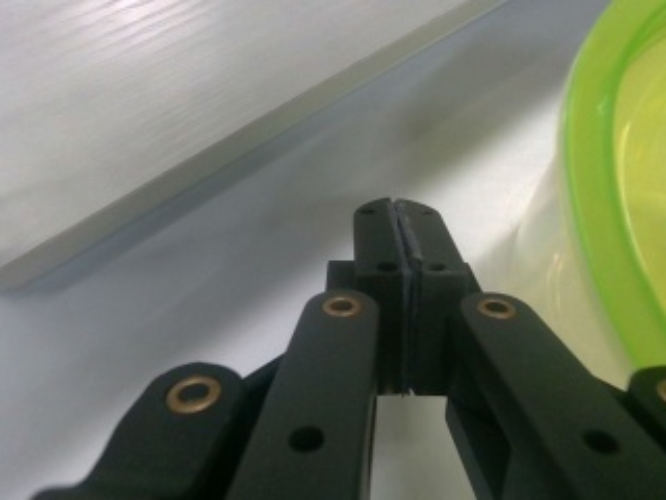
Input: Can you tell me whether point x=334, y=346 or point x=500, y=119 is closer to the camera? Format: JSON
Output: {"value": "point x=334, y=346"}
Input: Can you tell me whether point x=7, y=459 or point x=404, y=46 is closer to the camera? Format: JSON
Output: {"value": "point x=7, y=459"}
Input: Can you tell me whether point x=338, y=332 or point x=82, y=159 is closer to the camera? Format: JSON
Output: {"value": "point x=338, y=332"}
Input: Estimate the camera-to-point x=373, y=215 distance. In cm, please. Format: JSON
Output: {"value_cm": 10.5}
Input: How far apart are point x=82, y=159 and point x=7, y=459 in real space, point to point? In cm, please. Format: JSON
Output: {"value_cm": 6.9}
